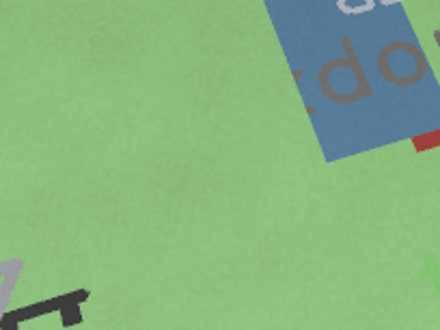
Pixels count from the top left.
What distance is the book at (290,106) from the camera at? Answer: 5.1 inches.
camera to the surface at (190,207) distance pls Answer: 4.9 inches.
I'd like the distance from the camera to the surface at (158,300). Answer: 4.8 inches.
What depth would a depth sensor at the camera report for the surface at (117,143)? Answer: 5.1 inches.
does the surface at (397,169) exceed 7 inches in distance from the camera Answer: No.
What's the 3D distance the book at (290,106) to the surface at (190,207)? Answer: 0.7 inches.
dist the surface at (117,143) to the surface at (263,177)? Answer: 0.7 inches.
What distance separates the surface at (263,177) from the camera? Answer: 5.0 inches.
